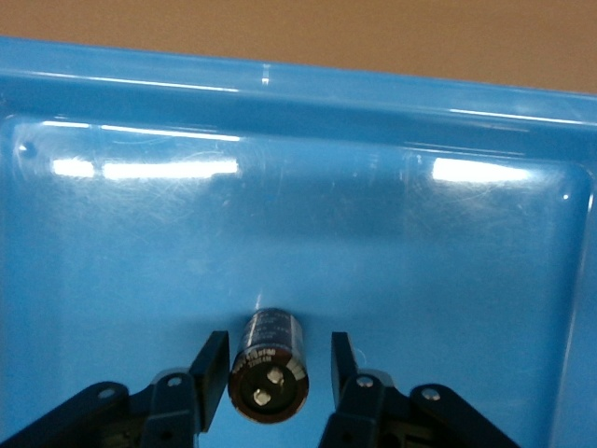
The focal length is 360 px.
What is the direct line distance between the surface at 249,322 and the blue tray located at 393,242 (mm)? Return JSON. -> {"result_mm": 79}
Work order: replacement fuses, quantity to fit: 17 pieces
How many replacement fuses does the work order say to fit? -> The work order says to fit 17 pieces.
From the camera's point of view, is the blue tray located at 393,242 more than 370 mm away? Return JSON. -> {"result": false}
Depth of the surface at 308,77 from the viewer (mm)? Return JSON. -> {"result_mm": 135}
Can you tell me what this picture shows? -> A dark cylindrical capacitor with two metal terminals lies in a shiny blue plastic tray between the black fingers of a gripper, with a brown surface beyond the tray.
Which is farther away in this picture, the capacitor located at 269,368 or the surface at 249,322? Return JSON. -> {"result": "surface at 249,322"}
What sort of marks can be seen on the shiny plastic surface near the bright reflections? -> There are fine, pale scratches and scuffs on it.
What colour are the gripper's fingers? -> The gripper's fingers are black.
